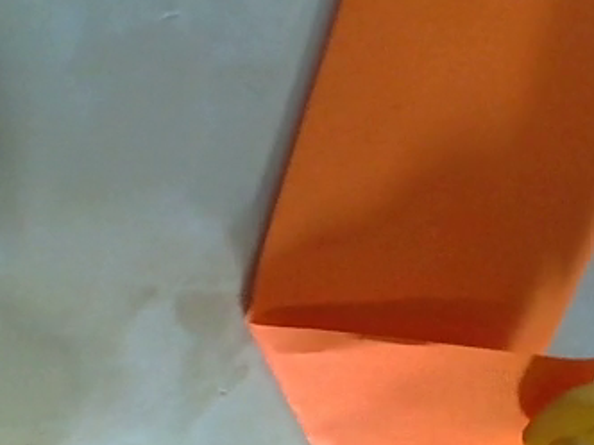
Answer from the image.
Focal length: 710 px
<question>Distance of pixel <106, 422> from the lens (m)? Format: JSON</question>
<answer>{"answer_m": 0.101}</answer>
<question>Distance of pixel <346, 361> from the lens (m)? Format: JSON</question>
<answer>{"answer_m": 0.124}</answer>
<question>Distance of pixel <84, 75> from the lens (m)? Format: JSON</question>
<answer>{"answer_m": 0.081}</answer>
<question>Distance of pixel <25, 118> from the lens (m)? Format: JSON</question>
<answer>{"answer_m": 0.079}</answer>
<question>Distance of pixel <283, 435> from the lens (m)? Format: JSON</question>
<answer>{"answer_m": 0.127}</answer>
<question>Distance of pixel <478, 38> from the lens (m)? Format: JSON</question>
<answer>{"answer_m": 0.119}</answer>
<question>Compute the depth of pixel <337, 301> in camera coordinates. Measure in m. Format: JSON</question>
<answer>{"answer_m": 0.121}</answer>
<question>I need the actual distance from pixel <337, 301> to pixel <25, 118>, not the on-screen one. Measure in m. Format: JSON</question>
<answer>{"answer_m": 0.061}</answer>
